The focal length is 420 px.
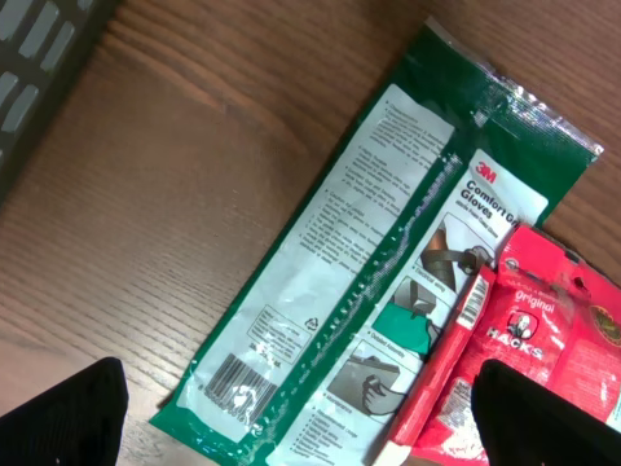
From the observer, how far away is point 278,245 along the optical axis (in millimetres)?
261

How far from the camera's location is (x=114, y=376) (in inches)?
3.77

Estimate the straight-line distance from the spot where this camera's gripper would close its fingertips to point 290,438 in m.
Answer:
0.188

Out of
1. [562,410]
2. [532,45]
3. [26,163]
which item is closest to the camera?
[562,410]

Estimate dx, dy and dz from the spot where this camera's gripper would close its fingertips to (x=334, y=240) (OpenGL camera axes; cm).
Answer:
(1.8, 3.0, -16.2)

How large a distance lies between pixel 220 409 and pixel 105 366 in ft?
0.605

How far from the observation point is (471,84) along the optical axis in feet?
0.878

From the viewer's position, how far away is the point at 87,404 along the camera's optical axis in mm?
81

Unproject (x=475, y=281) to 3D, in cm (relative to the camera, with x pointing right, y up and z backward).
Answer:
(10.2, -3.0, -26.4)

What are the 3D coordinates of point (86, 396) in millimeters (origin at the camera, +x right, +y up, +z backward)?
(-44, -32, -81)

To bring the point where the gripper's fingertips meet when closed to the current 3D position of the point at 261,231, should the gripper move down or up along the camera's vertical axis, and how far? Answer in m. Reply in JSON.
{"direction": "up", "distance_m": 0.035}

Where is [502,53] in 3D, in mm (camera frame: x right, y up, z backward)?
(128, 120, -283)

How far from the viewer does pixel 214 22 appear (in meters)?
0.262

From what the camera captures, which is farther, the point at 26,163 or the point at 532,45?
the point at 532,45

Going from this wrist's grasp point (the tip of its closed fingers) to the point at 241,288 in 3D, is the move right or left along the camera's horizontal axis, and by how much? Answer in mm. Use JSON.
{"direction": "left", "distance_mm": 41}

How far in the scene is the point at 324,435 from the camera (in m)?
0.261

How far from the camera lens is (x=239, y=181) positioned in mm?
267

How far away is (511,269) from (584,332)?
0.054 metres

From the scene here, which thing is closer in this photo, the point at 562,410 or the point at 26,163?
the point at 562,410

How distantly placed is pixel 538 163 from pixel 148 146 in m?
0.249

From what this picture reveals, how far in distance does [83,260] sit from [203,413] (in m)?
0.121

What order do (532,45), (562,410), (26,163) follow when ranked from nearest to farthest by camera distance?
(562,410)
(26,163)
(532,45)

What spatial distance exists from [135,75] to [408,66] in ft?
0.564

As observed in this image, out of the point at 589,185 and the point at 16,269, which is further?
the point at 589,185

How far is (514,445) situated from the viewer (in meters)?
0.082

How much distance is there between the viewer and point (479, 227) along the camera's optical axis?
0.268 m

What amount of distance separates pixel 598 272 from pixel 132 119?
0.318 metres
